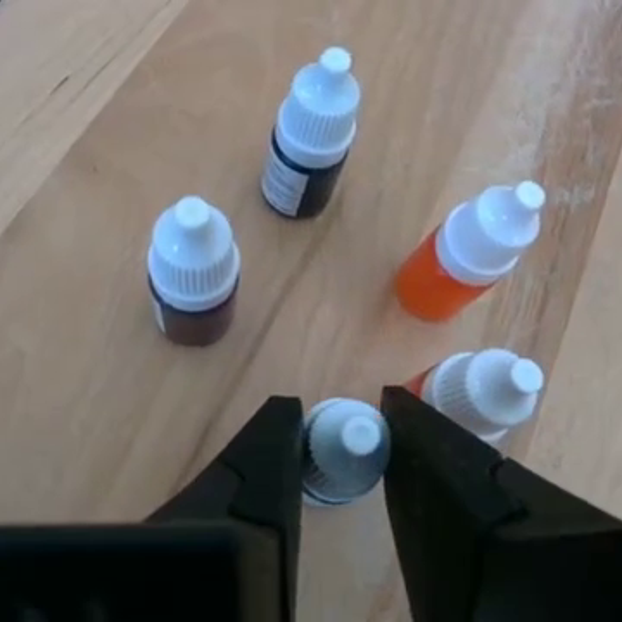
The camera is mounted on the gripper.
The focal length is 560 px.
With the camera turned upside down around its lens axis, which side of the small white-capped bottle at <315, 120> would the orange bottle at <469, 251> be on, left or right?

Left.

After releasing the orange bottle at <469, 251>, which way in the camera image should the wrist move to get to the small white-capped bottle at <315, 120>, right or left?

Left.

